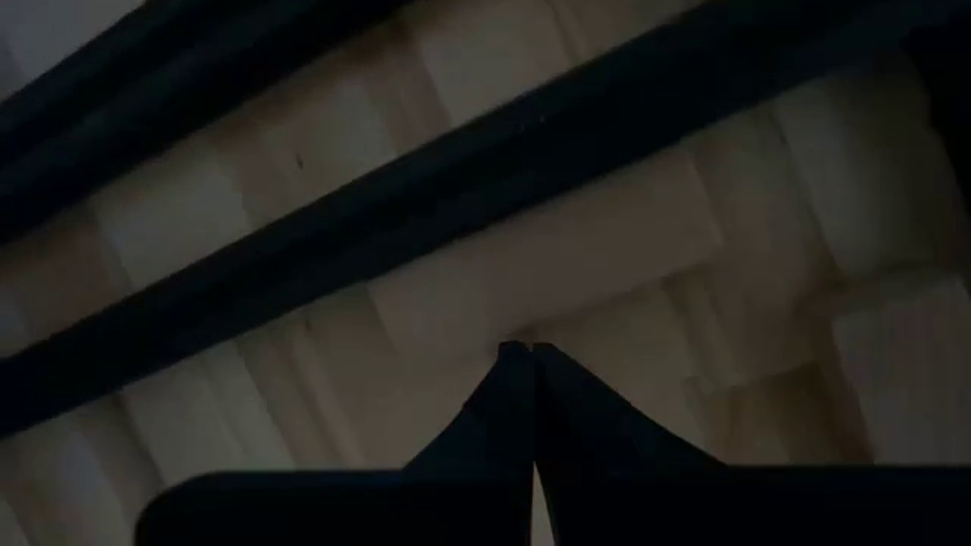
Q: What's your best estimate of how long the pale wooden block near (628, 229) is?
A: 75 millimeters
